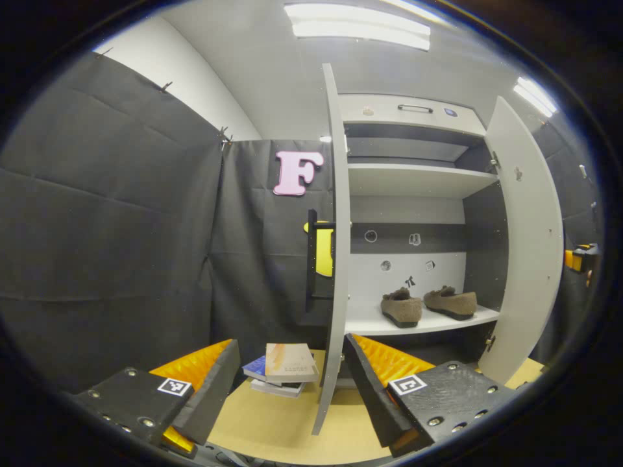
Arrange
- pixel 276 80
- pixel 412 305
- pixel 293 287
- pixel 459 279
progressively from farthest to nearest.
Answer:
pixel 276 80 > pixel 293 287 > pixel 459 279 > pixel 412 305

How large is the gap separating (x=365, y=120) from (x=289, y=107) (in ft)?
7.265

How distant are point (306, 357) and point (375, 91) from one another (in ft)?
3.868

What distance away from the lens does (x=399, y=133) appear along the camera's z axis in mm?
540

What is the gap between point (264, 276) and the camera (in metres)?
1.027

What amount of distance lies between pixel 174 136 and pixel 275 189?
0.665m

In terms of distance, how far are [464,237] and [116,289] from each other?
4.519 feet

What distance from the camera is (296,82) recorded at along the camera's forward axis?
167.7cm

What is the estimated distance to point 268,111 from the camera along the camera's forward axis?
222.4 centimetres

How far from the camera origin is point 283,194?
1130 mm

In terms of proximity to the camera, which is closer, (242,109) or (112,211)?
(112,211)

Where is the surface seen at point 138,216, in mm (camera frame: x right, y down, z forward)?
(-685, -83, 614)

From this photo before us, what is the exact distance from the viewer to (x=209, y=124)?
1061mm

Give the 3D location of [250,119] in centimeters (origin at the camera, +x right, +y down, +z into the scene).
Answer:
(-77.8, -180.0, 235.6)

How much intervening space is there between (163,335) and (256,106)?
2.770 meters

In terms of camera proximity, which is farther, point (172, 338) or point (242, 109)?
point (242, 109)

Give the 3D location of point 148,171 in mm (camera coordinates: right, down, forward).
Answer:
(-689, -312, 648)

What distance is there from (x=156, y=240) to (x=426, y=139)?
111.8 cm

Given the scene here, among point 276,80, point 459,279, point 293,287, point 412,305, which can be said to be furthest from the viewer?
point 276,80

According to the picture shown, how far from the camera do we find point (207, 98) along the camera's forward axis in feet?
4.347

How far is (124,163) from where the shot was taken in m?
0.522

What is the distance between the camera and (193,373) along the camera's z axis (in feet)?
0.252

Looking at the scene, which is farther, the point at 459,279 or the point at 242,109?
the point at 242,109
